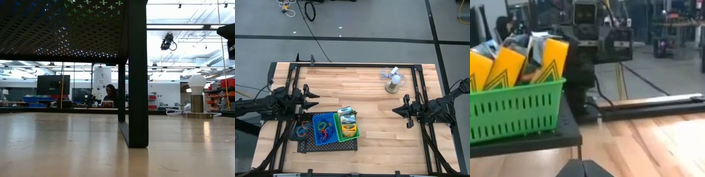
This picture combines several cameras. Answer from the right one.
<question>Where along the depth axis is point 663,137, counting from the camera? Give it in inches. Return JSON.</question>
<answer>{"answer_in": 25.4}</answer>
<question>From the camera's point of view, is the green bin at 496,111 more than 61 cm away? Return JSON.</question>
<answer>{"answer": false}</answer>
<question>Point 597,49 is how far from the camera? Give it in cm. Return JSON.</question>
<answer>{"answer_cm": 57.7}</answer>
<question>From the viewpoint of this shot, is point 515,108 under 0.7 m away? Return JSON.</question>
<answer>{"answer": true}</answer>
